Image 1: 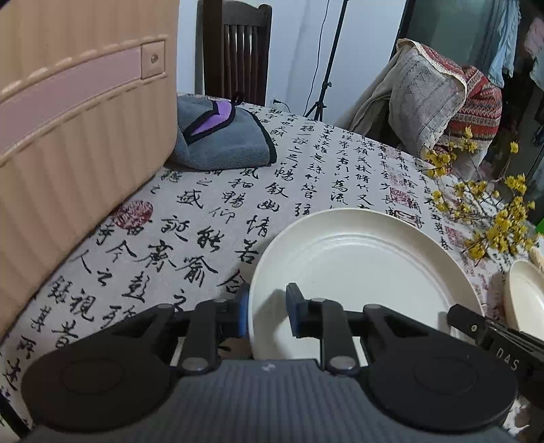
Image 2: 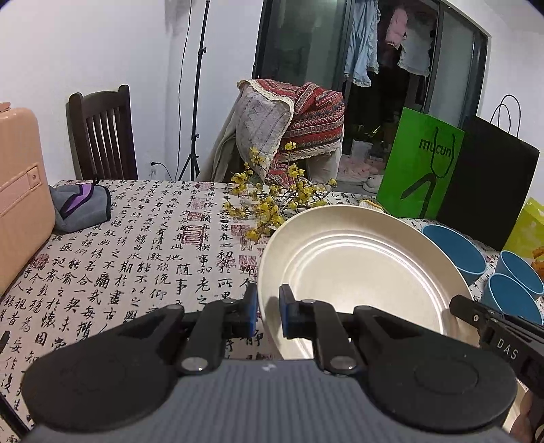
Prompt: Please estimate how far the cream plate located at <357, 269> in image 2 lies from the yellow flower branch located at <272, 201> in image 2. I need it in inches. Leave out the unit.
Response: 9.8

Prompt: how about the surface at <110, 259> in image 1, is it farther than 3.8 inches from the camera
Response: yes

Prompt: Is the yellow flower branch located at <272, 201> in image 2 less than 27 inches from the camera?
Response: yes

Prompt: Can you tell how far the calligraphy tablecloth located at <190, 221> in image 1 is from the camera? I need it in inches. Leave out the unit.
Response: 8.5

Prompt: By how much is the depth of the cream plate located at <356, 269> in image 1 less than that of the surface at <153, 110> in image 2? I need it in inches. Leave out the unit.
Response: 46.3

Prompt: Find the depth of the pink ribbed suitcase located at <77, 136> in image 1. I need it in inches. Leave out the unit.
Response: 4.9

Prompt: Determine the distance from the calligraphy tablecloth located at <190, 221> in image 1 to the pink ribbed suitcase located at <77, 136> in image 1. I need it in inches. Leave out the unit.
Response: 4.8

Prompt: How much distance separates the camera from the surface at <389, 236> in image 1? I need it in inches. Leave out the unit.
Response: 8.6

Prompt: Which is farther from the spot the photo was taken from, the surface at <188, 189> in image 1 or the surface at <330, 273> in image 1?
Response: surface at <188, 189> in image 1

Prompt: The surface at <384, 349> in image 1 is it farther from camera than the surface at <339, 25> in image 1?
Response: no

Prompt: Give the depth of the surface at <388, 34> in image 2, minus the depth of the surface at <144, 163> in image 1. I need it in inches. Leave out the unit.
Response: 66.3

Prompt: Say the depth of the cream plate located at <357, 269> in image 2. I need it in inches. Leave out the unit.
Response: 8.2

